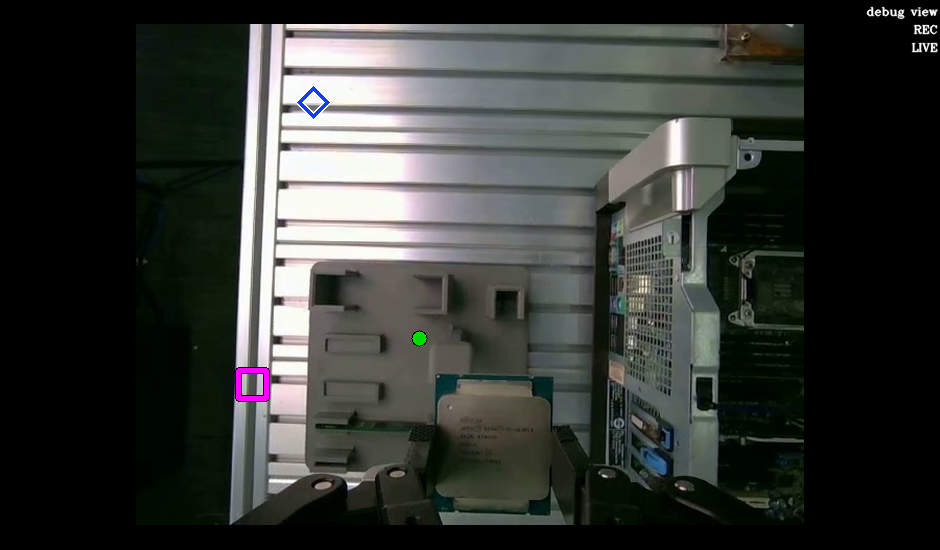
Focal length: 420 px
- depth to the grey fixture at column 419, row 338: 412 millimeters
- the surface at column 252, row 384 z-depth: 423 millimeters
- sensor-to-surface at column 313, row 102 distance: 428 millimeters
